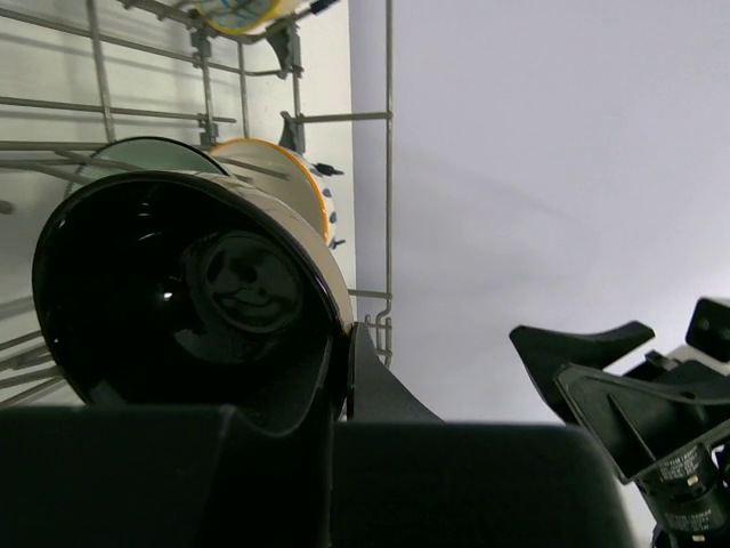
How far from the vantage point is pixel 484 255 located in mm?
692

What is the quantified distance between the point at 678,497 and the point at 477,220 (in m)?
0.444

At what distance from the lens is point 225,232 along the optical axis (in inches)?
7.01

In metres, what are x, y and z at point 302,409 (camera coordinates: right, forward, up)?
(-0.010, 0.077, -0.023)

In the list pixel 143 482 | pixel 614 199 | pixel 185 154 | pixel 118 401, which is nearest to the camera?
pixel 143 482

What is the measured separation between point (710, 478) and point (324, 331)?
334mm

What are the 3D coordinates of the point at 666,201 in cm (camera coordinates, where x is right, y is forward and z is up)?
(40.6, 59.1, 10.1)

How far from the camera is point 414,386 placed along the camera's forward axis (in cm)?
78.7

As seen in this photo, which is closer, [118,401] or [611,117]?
[118,401]

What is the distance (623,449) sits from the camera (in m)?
0.268

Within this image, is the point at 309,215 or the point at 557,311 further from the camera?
the point at 557,311

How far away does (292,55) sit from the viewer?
35.5cm

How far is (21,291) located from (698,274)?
73.3 centimetres

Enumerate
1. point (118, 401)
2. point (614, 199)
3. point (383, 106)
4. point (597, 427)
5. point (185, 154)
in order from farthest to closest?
point (383, 106), point (614, 199), point (597, 427), point (185, 154), point (118, 401)

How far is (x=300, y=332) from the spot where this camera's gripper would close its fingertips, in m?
0.040

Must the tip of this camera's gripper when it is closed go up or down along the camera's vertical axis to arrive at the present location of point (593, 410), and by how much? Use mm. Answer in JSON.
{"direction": "down", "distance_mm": 62}

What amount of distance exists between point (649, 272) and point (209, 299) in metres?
0.629

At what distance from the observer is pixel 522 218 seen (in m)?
0.660

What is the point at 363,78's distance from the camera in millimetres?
692

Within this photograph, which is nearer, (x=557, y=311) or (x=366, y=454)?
(x=366, y=454)

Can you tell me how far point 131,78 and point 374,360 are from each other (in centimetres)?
29.5

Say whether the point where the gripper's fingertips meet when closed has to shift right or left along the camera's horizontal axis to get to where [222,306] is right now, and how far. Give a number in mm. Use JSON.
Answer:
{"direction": "left", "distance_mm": 55}

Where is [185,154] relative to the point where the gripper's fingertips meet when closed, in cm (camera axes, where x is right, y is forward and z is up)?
(-8.4, 7.4, 7.9)

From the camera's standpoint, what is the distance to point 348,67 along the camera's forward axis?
0.641m

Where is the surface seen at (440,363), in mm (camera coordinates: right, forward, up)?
(132, 759, -147)

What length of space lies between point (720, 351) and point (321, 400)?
0.358 meters

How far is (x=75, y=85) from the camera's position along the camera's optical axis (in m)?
0.262
